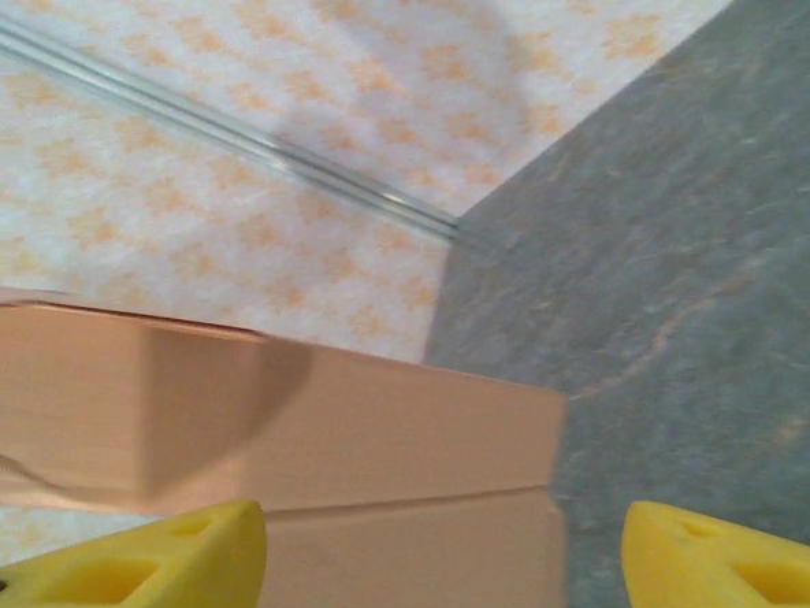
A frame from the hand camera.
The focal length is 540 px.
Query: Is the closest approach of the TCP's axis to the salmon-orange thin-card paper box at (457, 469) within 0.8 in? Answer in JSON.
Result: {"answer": false}
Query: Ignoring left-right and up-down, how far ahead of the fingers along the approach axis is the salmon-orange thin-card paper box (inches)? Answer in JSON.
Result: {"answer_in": 2.7}
